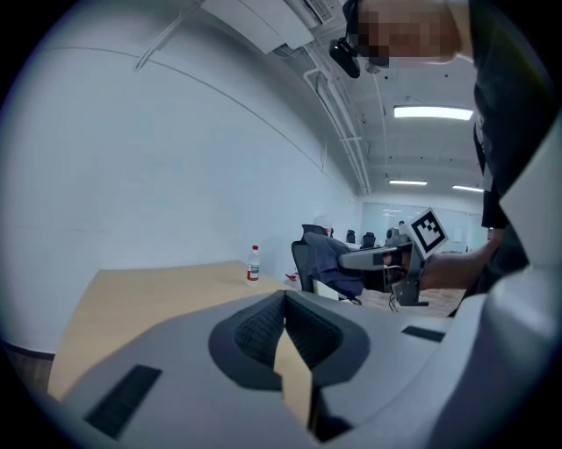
The depth of the surface at (318, 233) is 1.18 metres.
The surface at (191, 275) has a depth from the camera of 0.67 metres.
From the surface at (255, 269) to the surface at (238, 181) it is 0.74 metres.
Of the surface at (234, 242) and the surface at (300, 182), the one with the larger depth is the surface at (300, 182).
